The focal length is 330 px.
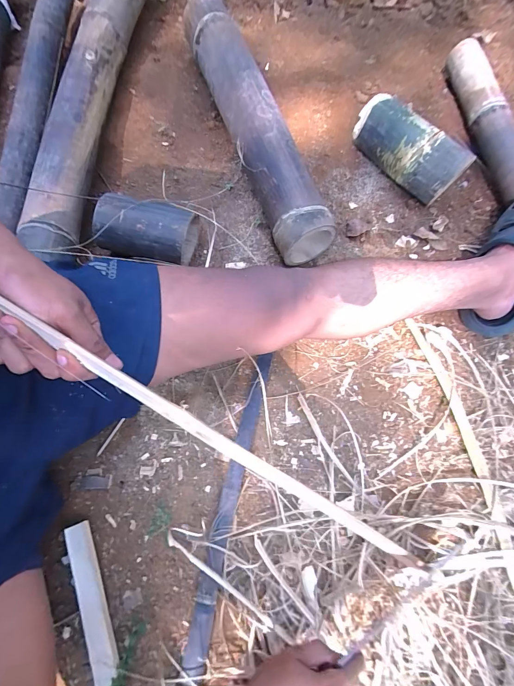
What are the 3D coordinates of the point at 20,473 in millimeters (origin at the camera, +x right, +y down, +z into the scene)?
(-240, 133, 330)

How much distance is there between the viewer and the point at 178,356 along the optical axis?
0.405 metres

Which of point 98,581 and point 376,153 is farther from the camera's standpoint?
point 376,153

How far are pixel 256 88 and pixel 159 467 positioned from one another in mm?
692

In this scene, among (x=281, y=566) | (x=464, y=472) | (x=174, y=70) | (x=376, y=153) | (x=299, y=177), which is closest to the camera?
(x=281, y=566)

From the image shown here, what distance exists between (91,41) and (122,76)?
0.289ft

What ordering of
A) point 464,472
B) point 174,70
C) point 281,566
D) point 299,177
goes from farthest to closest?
point 174,70 → point 299,177 → point 464,472 → point 281,566

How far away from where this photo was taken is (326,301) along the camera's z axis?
453mm

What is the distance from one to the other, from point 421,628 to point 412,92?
1018 millimetres

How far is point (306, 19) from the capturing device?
0.815 meters

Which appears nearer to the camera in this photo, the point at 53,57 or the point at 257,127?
the point at 257,127

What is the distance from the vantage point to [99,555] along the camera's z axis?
0.467 metres

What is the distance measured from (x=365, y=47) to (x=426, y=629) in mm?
1125

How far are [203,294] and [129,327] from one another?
3.64 inches

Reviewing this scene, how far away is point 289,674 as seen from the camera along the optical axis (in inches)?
12.50

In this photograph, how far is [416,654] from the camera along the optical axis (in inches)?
16.71

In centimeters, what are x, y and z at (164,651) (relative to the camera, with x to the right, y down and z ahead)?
(-12.0, 40.2, 42.4)

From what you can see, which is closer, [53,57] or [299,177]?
[299,177]

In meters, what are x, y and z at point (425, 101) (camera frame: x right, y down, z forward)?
(0.378, -0.542, 0.731)

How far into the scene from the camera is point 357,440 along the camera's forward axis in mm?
518

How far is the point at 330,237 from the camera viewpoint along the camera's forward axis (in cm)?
58.3

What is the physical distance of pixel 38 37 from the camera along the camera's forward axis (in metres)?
0.689

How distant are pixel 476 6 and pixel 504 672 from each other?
55.25 inches
